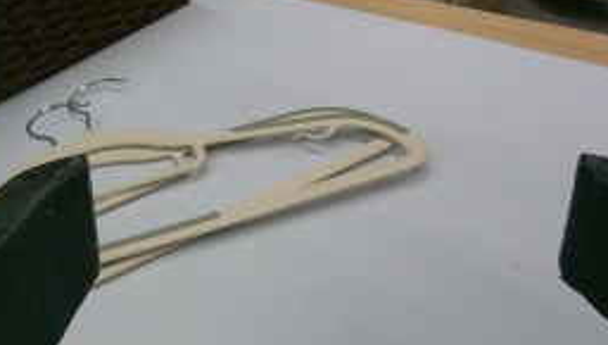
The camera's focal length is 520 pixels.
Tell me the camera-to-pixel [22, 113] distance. I'd estimate 0.416 meters.
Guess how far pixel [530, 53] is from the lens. Maybe 0.421 meters.
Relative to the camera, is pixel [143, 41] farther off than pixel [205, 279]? yes
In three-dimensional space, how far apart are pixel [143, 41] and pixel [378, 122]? They're about 0.268 meters apart.
